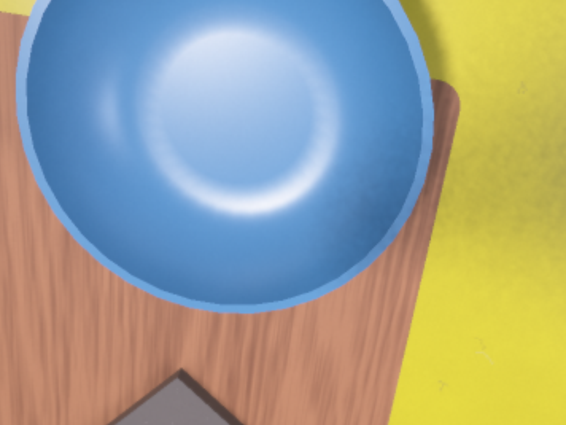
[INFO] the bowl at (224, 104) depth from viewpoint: 227mm
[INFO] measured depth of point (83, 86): 221mm
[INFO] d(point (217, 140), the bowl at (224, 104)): 12mm
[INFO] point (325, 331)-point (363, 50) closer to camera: point (363, 50)
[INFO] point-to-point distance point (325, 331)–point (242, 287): 44mm
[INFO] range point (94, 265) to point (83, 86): 67mm
